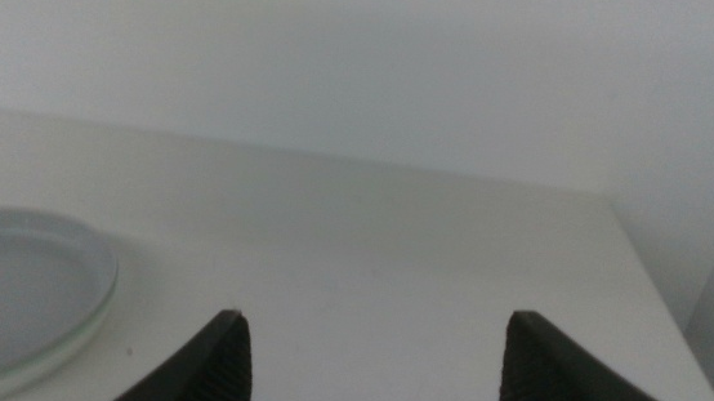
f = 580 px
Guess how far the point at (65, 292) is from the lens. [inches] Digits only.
15.4
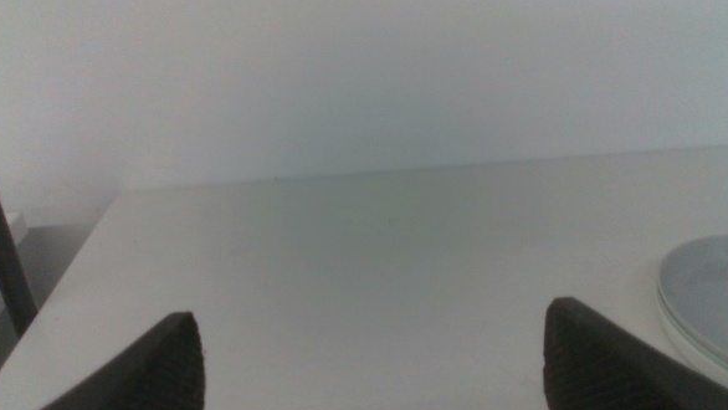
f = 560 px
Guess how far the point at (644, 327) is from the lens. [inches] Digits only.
14.9
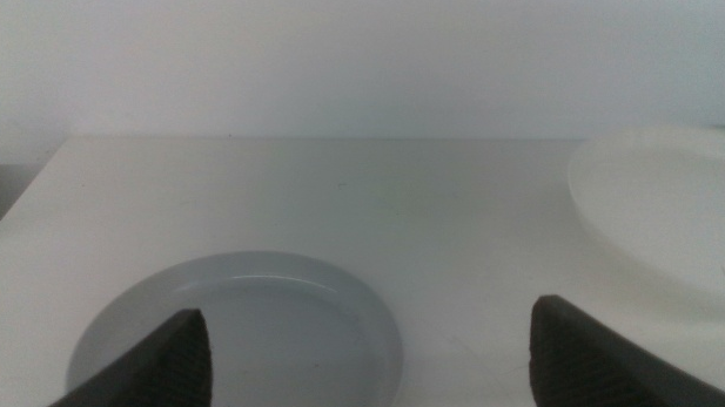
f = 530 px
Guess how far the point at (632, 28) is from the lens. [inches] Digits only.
23.7
